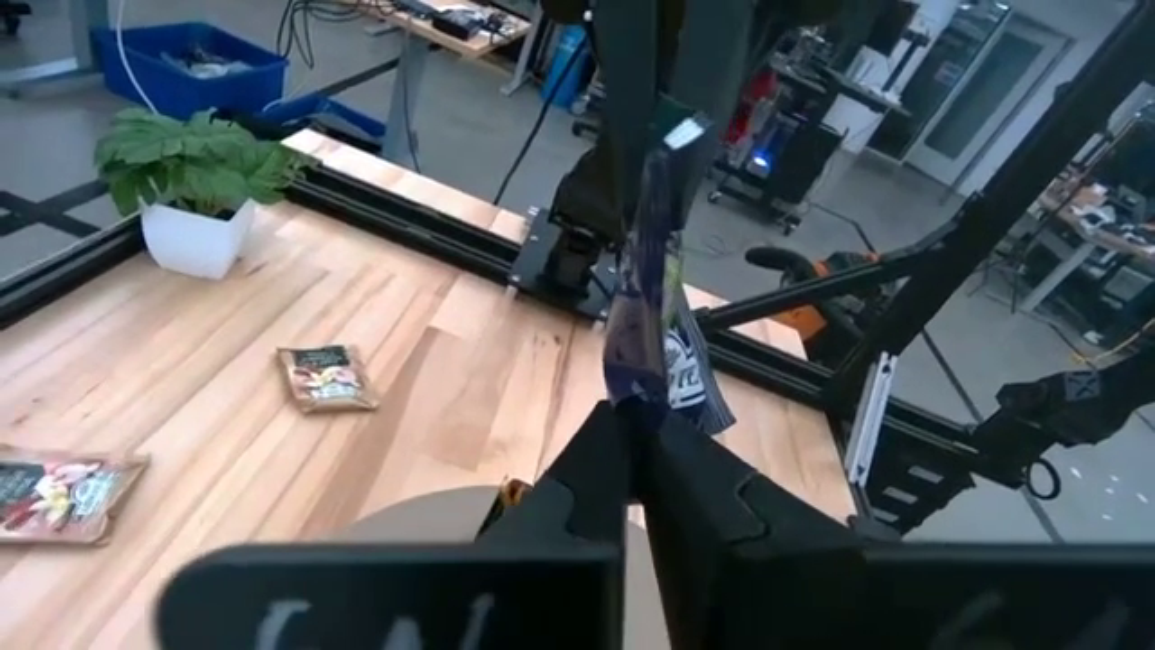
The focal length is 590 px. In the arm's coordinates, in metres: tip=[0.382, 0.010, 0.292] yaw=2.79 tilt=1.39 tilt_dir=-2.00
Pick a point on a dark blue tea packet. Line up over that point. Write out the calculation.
Dark blue tea packet: pixel (646, 306)
Where the gripper would land: below the picture
Offset right in the picture: about -0.008 m
Offset up in the picture: about 0.002 m
Picture right, in the arm's axes = (cos(yaw), sin(yaw)) = (cos(2.79), sin(2.79)) = (-0.939, 0.344)
Picture up, in the arm's axes = (-sin(yaw), cos(yaw)) = (-0.344, -0.939)
Move = offset right * picture right + offset up * picture up = -0.008 * (-0.939, 0.344) + 0.002 * (-0.344, -0.939) = (0.007, -0.005) m
New position = tip + move = (0.382, 0.010) + (0.007, -0.005) = (0.389, 0.005) m
Length of the move = sqrt(0.007^2 + (-0.005)^2) = 0.009 m
Lined up before moving (within 0.02 m)? 0.009 < 0.02, so yes
